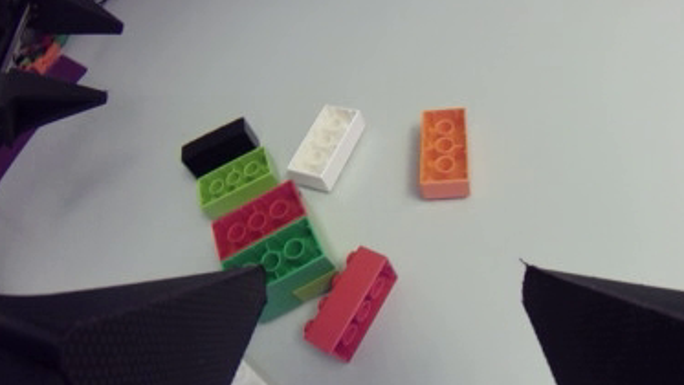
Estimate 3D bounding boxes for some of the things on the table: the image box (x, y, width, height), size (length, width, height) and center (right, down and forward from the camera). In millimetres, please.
red toy brick: [304, 248, 92, 113], [61, 24, 31], [7, 67, 235] mm
orange toy brick: [420, 108, 49, 92], [66, 31, 21], [71, -26, 279] mm

